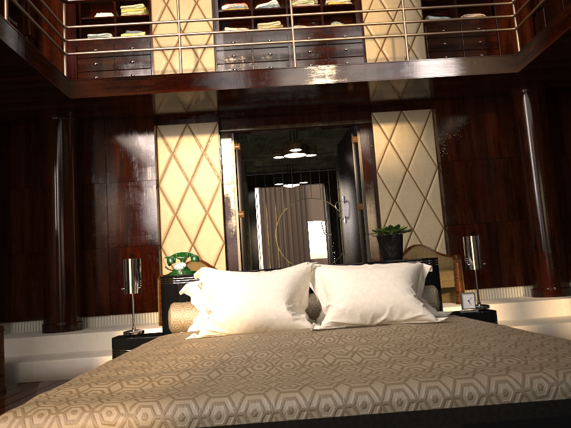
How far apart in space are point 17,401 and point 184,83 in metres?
2.69

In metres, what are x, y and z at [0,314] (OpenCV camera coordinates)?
(-2.48, 0.88, 4.93)

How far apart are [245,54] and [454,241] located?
2.73 m

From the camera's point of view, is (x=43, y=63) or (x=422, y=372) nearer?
(x=422, y=372)

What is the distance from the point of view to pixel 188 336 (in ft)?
8.31

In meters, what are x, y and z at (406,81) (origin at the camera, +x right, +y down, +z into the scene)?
(1.05, -1.14, 4.81)

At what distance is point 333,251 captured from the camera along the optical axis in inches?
284

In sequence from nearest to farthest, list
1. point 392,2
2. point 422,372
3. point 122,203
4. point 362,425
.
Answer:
1. point 362,425
2. point 422,372
3. point 122,203
4. point 392,2

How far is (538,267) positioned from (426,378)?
419 cm

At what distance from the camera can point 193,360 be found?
1617 millimetres

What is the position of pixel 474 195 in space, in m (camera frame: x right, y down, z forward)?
(1.79, -0.17, 5.28)

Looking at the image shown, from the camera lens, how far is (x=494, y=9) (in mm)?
5650

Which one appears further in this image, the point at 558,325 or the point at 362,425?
the point at 558,325

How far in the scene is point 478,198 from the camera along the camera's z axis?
5282 mm

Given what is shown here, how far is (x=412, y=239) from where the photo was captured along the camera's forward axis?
5324mm

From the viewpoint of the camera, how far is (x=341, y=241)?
7.24 meters

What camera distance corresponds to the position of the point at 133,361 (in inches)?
67.7

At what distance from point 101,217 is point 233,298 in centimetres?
327

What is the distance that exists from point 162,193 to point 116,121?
0.81m

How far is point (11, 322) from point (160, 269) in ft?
4.62

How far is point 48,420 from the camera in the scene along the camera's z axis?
3.74ft

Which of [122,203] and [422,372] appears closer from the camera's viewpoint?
[422,372]

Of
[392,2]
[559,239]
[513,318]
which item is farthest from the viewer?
[392,2]
